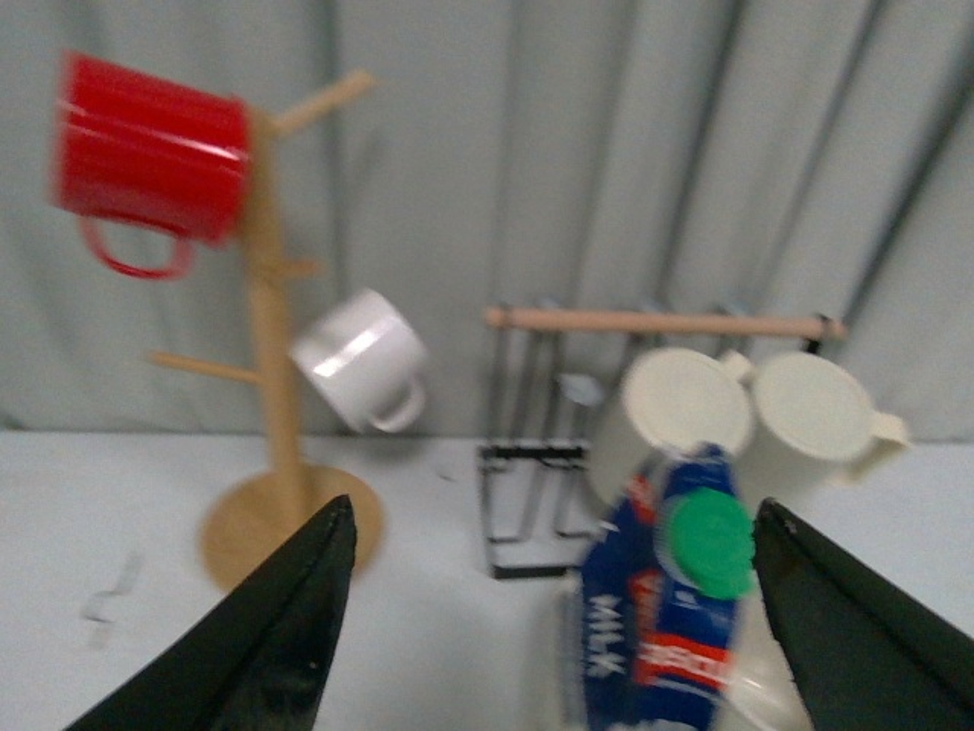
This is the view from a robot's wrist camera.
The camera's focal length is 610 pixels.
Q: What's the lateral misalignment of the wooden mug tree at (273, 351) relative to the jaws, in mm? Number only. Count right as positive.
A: -130
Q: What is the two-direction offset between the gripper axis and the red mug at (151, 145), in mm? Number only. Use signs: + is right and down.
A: (-147, -27)
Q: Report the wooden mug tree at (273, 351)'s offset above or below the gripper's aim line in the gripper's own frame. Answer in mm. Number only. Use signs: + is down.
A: 91
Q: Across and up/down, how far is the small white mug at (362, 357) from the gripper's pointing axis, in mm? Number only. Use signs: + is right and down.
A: (-83, 103)
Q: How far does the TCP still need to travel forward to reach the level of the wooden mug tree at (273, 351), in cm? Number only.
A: 23
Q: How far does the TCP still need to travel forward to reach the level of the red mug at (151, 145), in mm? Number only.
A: 184
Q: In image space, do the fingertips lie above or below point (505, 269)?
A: below
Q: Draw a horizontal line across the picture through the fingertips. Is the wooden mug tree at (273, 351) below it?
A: no
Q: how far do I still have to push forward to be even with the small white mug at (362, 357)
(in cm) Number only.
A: 24
